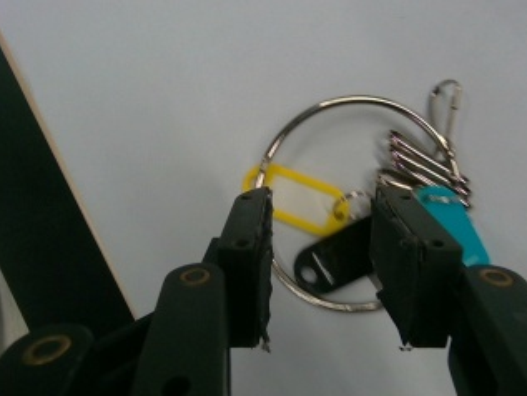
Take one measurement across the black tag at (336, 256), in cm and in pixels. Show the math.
Actual size ~ 2.1 cm
Edges: (327, 236), (348, 283)
Size in pixels = sqrt((348 - 327)**2 + (283 - 236)**2) = 51 px
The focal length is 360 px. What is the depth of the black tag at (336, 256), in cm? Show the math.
Distance = focal length * actual size / size in pixels = 360 * 2.1 / 51 = 14.8 cm
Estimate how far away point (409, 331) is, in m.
0.08
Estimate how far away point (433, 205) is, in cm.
13.6
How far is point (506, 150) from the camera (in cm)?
15.6
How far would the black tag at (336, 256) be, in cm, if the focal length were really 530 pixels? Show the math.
Distance = focal length * actual size / size in pixels = 530 * 2.1 / 51 = 21.8 cm
